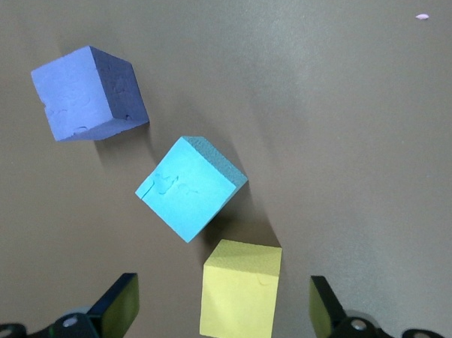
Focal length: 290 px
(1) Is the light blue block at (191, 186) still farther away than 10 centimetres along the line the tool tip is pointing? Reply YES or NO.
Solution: NO
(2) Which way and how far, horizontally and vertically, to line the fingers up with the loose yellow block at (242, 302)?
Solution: right 1.0 centimetres, then down 4.0 centimetres
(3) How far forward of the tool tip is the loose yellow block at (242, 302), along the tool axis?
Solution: 6.3 centimetres
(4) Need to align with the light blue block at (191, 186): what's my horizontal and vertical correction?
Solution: left 3.0 centimetres, then up 5.2 centimetres
